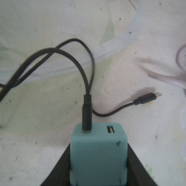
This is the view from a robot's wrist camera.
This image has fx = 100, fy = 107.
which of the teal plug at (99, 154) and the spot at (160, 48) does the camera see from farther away The spot at (160, 48), by depth.
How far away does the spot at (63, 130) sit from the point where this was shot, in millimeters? It's 121 mm away.
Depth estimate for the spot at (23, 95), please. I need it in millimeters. 122 mm, roughly.
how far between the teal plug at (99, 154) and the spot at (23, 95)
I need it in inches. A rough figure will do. I'd say 4 in.
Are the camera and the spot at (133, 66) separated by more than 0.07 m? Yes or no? yes
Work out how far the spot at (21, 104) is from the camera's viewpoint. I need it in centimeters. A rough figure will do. Looks like 12 cm.
